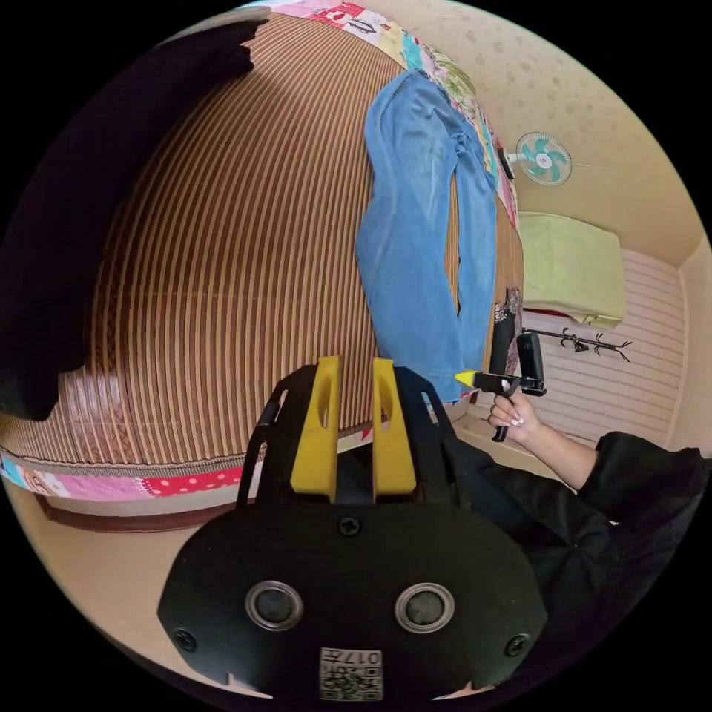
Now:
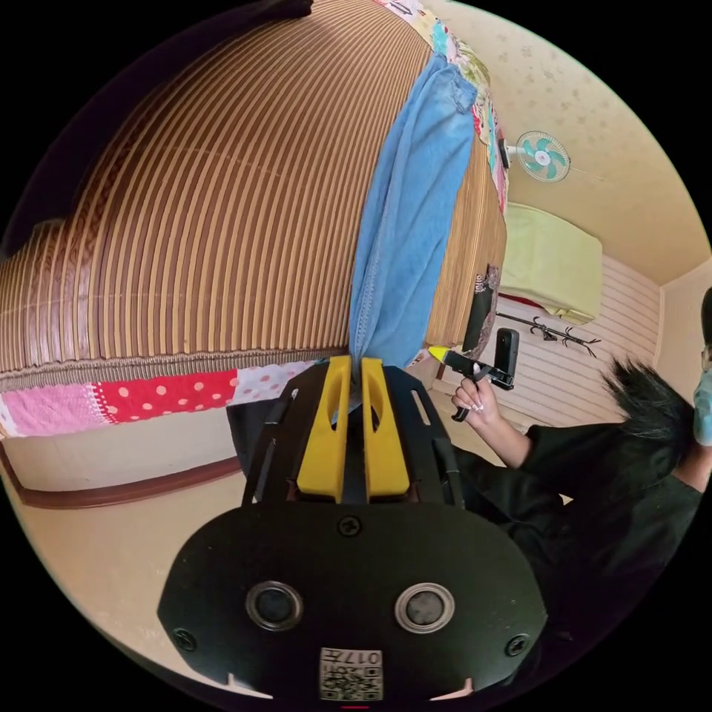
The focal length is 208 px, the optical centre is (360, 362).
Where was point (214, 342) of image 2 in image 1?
[228, 449]
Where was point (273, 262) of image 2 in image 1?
[265, 380]
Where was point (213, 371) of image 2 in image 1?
[231, 467]
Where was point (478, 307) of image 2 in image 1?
[500, 336]
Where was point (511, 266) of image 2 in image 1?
[533, 279]
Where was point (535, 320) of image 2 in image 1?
[565, 332]
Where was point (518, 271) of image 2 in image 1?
[541, 283]
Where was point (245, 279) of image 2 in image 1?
[244, 400]
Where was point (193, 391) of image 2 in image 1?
[218, 479]
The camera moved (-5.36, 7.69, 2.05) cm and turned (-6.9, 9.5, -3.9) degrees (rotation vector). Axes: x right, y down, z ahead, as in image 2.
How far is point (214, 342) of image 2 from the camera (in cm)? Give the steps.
Same point in image 1: (228, 449)
Lens distortion: too large to triangulate
Estimated depth ≈ 14.9 cm
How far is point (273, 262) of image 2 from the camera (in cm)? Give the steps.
Same point in image 1: (265, 380)
Lens distortion: too large to triangulate
Estimated depth ≈ 16.5 cm
